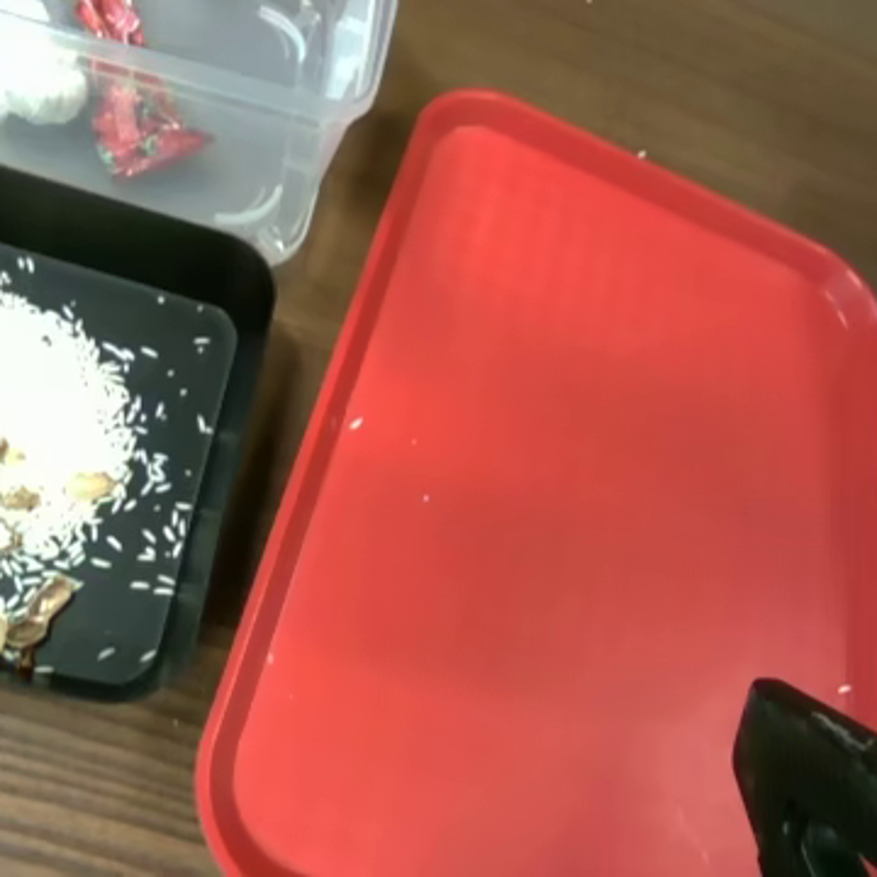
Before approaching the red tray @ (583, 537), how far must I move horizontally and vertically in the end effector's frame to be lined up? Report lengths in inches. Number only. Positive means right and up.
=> 4.0, -4.9
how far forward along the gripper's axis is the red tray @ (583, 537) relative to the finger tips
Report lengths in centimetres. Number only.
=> 23.4
